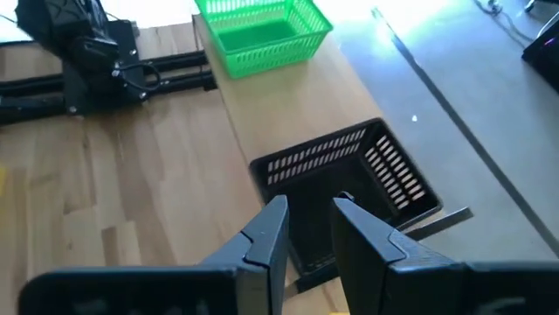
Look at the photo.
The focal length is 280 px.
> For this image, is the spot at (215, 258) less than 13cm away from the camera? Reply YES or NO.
YES
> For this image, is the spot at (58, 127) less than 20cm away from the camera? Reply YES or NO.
NO
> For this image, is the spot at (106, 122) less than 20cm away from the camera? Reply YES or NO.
NO
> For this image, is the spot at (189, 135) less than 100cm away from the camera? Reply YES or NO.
YES
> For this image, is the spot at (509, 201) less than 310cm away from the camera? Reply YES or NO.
YES
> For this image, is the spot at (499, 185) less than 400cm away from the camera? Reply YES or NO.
YES
